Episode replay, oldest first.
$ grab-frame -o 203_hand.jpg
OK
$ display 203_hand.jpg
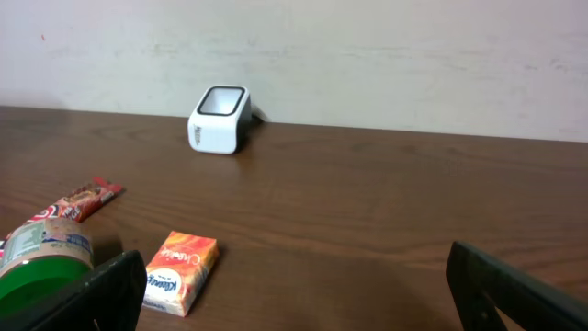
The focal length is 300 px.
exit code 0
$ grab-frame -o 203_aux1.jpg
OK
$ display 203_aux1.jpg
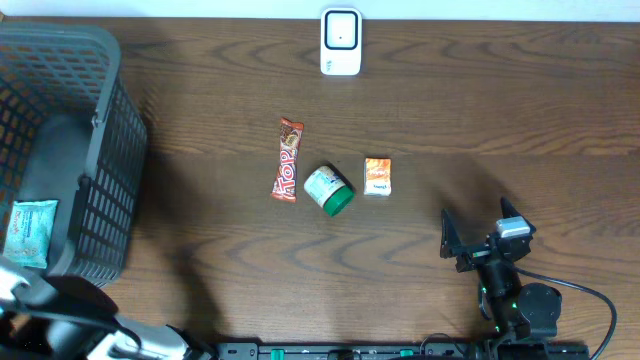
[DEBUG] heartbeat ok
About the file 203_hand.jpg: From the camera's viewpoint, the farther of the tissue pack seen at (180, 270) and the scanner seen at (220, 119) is the scanner.
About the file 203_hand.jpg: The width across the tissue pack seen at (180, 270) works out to 5.4 cm.
